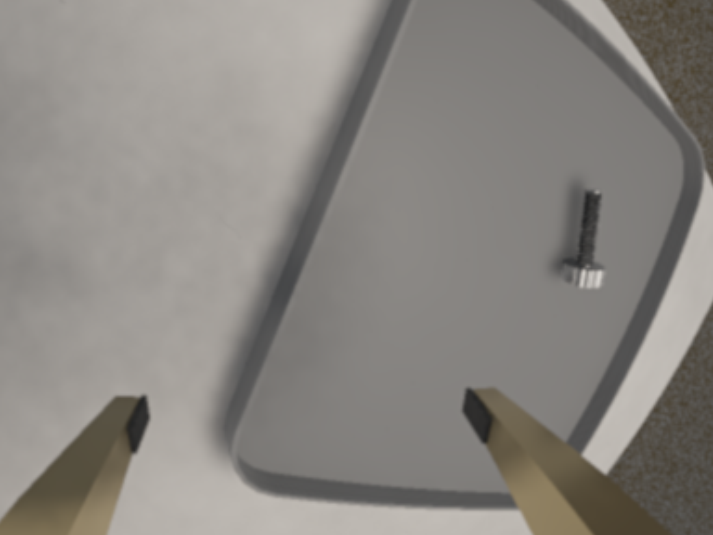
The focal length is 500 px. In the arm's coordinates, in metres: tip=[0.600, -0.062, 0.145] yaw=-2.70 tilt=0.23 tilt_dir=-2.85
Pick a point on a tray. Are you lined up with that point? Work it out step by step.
Tray: at (465, 246)
Where the gripper would land: (256, 311)
Offset right in the image ≈ 0.095 m
Offset up in the image ≈ 0.021 m
Image right, in the arm's axes = (cos(yaw), sin(yaw)) = (cos(-2.70), sin(-2.70)) = (-0.904, -0.427)
Image up, in the arm's axes = (-sin(yaw), cos(yaw)) = (0.427, -0.904)
Move = offset right · image right + offset up · image up = 0.095 · (-0.904, -0.427) + 0.021 · (0.427, -0.904) = (-0.077, -0.060) m
Target = tip + move = (0.600, -0.062) + (-0.077, -0.060) = (0.523, -0.122) m
Distance to move = √((-0.077)² + (-0.060)²) = 0.098 m
Lined up (within 0.02 m)? 0.098 ≥ 0.02, so no
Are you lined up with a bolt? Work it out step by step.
Bolt: at (583, 264)
Where the gripper would land: (256, 311)
Offset right in the image ≈ 0.163 m
Offset up in the image ≈ 0.013 m
Image right, in the arm's axes = (cos(yaw), sin(yaw)) = (cos(-2.70), sin(-2.70)) = (-0.904, -0.427)
Image up, in the arm's axes = (-sin(yaw), cos(yaw)) = (0.427, -0.904)
Move = offset right · image right + offset up · image up = 0.163 · (-0.904, -0.427) + 0.013 · (0.427, -0.904) = (-0.142, -0.081) m
Target = tip + move = (0.600, -0.062) + (-0.142, -0.081) = (0.458, -0.143) m
Distance to move = √((-0.142)² + (-0.081)²) = 0.163 m
Lined up (within 0.02 m)? 0.163 ≥ 0.02, so no
